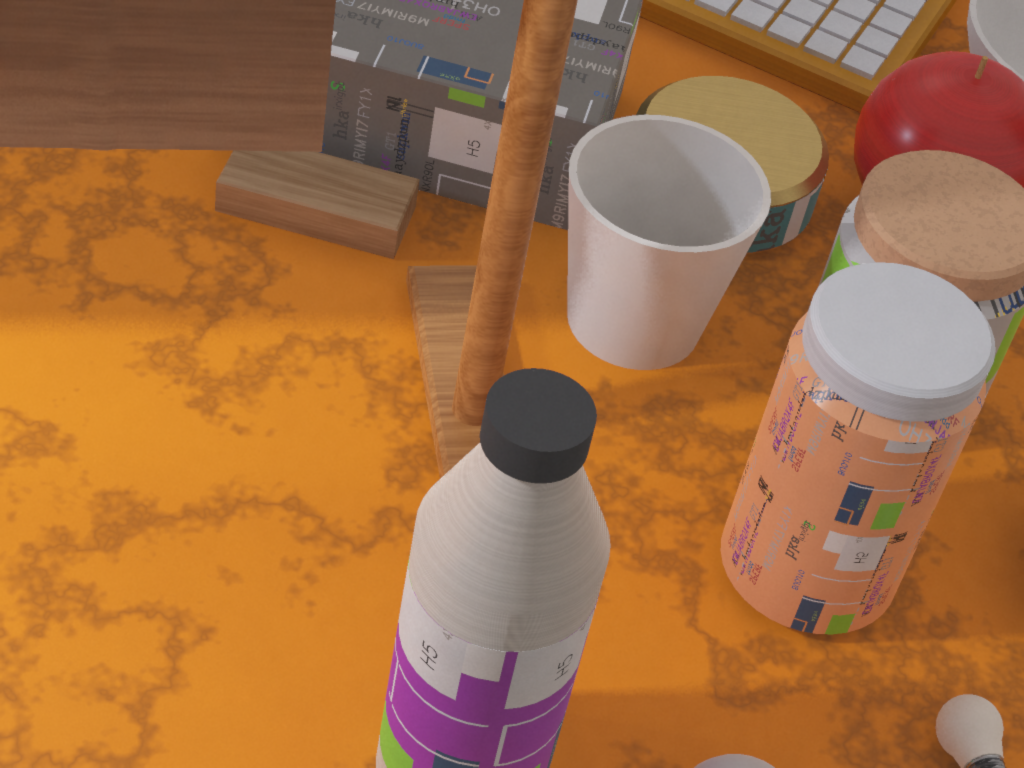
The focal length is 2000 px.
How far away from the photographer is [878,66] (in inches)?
36.62

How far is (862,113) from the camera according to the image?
860mm

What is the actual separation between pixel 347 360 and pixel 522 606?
247mm

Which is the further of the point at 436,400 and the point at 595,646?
the point at 436,400

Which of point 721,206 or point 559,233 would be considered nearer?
point 721,206

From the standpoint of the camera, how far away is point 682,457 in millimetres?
769

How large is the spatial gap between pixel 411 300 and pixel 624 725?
0.675 ft

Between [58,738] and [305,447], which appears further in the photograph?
[305,447]

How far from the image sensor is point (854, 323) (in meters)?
0.641

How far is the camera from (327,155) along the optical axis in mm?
833

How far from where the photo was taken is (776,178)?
836mm

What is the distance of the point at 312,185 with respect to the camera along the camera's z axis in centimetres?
81.9

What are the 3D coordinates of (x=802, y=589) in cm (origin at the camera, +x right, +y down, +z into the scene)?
(10.1, 7.2, 69.6)

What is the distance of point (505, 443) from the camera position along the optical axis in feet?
1.723

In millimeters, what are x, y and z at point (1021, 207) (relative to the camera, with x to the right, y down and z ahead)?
(190, -66, 746)

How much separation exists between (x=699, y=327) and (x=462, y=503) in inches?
10.25

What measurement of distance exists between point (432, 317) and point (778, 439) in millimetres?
173
